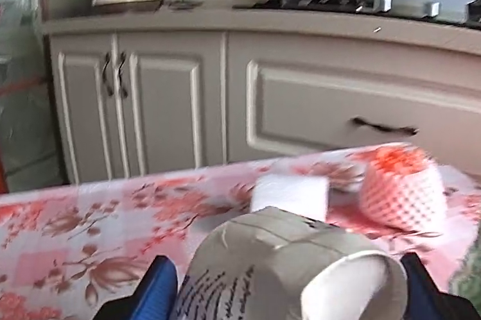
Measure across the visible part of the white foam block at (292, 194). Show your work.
Real size ≈ 7.0 cm
Edges: (253, 189), (328, 199)
Size in the image = √((328 − 253)² + (199 − 189)²) = 76 px
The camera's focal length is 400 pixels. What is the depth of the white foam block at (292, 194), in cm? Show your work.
Depth = focal length × real size ÷ size in the image = 400 × 7.0 ÷ 76 = 36.8 cm
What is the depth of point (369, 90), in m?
0.761
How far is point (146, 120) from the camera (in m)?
1.073
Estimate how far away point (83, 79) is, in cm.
113.8
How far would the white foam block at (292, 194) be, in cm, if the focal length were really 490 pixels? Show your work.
Depth = focal length × real size ÷ size in the image = 490 × 7.0 ÷ 76 = 45.1 cm
